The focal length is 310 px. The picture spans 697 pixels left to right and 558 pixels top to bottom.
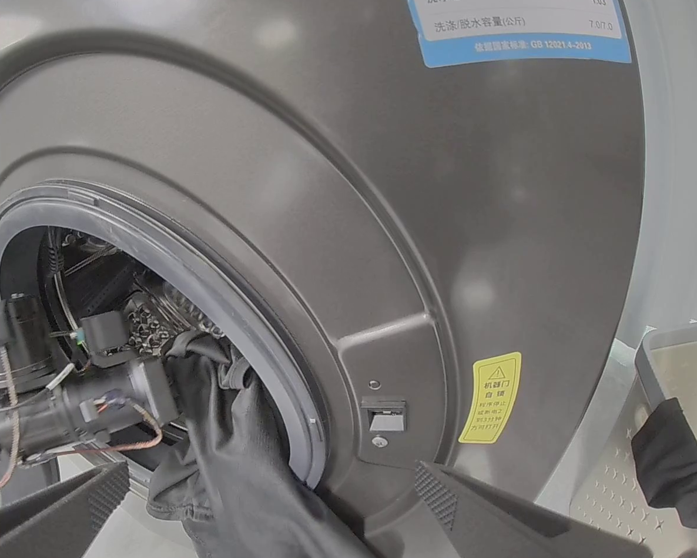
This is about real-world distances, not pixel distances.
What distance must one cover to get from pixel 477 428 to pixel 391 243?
9.5cm

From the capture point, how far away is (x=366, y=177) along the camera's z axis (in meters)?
0.091

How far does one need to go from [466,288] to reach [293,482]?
172mm

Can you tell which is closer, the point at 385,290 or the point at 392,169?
the point at 392,169

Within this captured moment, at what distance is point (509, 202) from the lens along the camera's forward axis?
0.087 metres

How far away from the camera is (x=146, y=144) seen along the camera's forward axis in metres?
0.096

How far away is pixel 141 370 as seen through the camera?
0.172 meters

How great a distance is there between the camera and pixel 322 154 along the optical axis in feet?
0.298

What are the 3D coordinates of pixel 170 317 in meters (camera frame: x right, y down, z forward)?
(-0.334, 0.070, 0.511)

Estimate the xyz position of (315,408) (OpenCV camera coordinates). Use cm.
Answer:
(-1.4, 6.3, 14.3)

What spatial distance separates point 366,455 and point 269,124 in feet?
0.567

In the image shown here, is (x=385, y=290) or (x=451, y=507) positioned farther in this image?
(x=385, y=290)

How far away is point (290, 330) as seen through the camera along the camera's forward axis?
13.0cm

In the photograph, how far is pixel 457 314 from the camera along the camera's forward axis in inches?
4.23

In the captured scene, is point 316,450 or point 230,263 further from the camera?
point 316,450

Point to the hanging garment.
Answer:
(277, 532)

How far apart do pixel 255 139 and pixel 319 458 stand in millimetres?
166

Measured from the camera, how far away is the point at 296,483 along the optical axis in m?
0.180
